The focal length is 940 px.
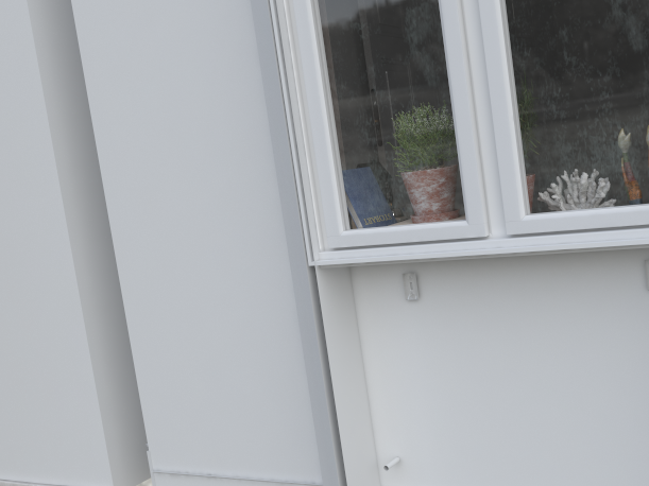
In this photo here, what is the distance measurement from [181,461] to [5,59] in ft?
4.96

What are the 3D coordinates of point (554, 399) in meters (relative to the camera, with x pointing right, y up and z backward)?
(0.60, -0.41, -2.42)

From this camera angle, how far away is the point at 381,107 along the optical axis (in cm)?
244

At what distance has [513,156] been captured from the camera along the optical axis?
2238 millimetres

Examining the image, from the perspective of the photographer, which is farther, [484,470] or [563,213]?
[484,470]

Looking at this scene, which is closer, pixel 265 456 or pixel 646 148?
pixel 646 148

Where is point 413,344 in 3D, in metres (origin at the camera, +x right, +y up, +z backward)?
(0.25, -0.28, -2.63)

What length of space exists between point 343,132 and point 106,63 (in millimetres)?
985

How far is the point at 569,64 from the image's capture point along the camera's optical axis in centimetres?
215

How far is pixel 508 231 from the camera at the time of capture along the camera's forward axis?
227 cm

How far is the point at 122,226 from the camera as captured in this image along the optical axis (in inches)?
124

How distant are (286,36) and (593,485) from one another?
143cm

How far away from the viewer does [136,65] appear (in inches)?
119

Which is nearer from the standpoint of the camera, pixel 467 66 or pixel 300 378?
pixel 467 66

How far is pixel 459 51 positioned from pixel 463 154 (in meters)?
0.25

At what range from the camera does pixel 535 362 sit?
244 cm

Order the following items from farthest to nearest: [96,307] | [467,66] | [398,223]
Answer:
[96,307] > [398,223] > [467,66]

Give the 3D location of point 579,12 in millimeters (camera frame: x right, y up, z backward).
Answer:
(578, 524, -2123)

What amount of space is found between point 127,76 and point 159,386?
1.03m

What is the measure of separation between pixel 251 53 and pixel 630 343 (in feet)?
4.41

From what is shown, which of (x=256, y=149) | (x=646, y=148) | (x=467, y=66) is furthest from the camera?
(x=256, y=149)

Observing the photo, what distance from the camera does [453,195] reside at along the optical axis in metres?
2.37

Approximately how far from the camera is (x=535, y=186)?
224 cm
